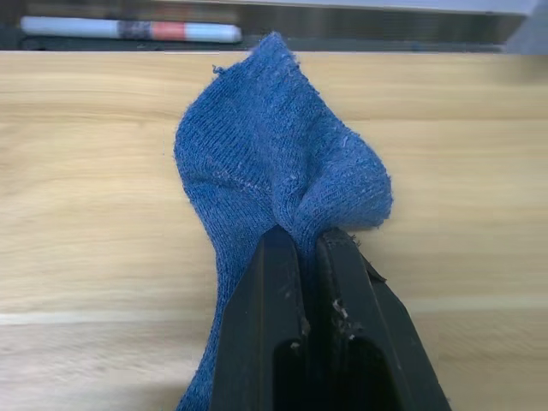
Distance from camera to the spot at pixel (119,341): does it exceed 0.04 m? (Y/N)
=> Y
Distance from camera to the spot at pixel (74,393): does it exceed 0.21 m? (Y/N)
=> N
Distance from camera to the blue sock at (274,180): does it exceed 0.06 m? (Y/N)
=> Y
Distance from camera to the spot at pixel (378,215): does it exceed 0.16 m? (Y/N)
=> N
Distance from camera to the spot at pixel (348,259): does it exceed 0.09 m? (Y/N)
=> N
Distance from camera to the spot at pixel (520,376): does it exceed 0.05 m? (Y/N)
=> Y
